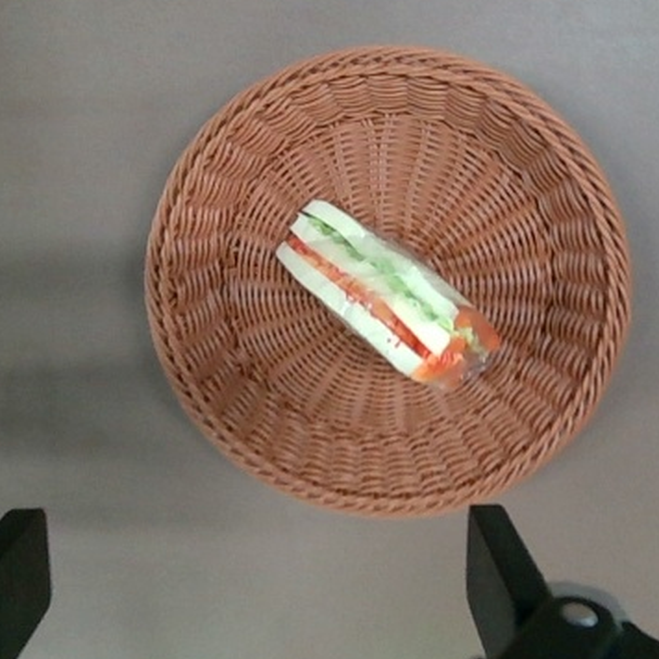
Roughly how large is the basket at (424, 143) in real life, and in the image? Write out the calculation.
Actual size ≈ 29.0 cm
Edge pixels: (166, 191), (611, 369)
Size in pixels = √((611 − 166)² + (369 − 191)²) = 479 px
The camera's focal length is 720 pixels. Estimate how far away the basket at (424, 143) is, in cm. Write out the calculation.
Depth = focal length × actual size / size in pixels = 720 × 29.0 / 479 = 43.6 cm
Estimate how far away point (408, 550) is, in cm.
53.8
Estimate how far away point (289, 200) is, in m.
0.469
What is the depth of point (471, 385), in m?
0.491
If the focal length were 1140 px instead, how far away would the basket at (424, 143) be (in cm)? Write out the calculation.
Depth = focal length × actual size / size in pixels = 1140 × 29.0 / 479 = 69.0 cm
